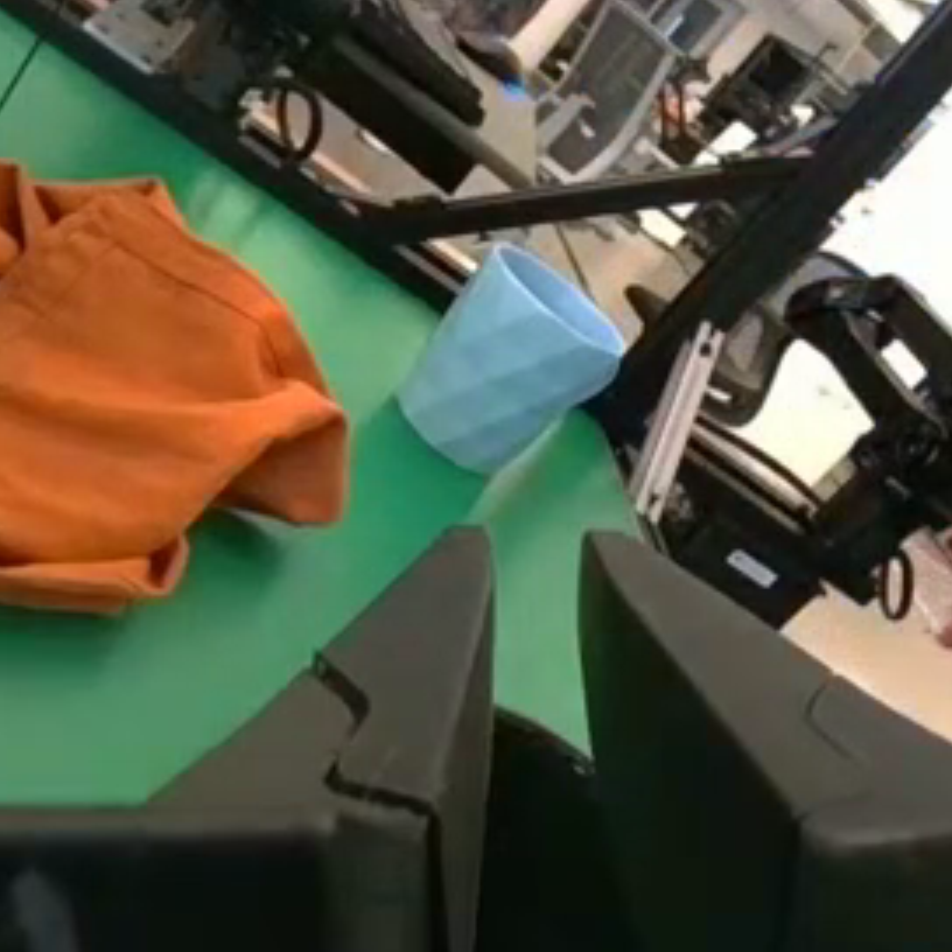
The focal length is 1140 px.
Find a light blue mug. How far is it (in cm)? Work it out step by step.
Location: (523, 348)
Edge pixels: (443, 323), (565, 410)
Size in pixels = √((565 − 443)² + (410 − 323)²) = 150 px
Real size ≈ 7.8 cm
Distance from the camera = focal length × real size / size in pixels = 1140 × 7.8 / 150 = 59.3 cm
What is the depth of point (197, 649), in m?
0.36
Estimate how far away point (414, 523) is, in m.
0.51
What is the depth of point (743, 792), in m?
0.07
